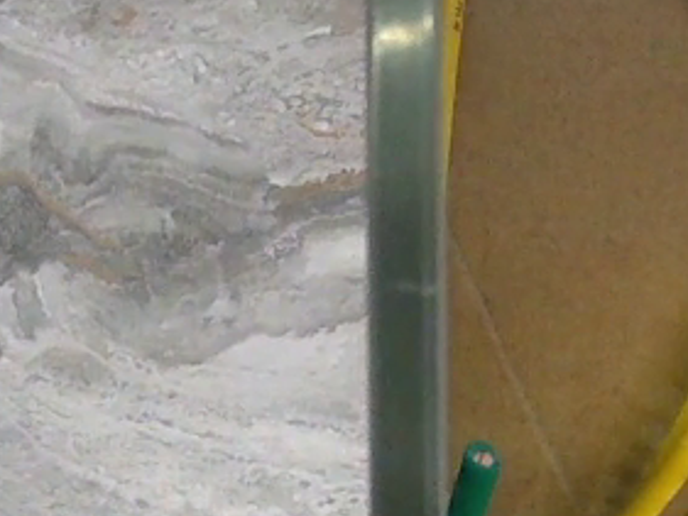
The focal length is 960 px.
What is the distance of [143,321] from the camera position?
33.3cm

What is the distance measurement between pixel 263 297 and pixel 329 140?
56 mm

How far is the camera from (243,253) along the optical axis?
12.54 inches

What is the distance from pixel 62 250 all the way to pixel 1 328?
0.040 metres

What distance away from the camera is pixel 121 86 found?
32.2 centimetres

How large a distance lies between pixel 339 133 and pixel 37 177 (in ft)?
0.360

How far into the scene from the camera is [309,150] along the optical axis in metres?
0.306

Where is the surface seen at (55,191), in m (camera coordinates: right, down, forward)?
(-0.099, -0.023, 0.335)

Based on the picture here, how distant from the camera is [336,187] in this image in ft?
1.005

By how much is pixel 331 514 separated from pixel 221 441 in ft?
0.148

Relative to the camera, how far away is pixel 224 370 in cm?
32.7

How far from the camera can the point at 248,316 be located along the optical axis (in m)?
0.322

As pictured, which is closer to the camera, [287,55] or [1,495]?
[287,55]

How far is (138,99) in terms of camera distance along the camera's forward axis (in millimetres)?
321

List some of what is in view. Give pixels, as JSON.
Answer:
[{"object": "spool", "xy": [596, 206]}]

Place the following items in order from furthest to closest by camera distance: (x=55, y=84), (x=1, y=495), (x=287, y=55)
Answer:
1. (x=1, y=495)
2. (x=55, y=84)
3. (x=287, y=55)

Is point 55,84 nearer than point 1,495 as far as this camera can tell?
Yes

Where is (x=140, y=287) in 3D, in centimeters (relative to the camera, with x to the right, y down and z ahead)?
(-6.9, 1.0, 33.1)
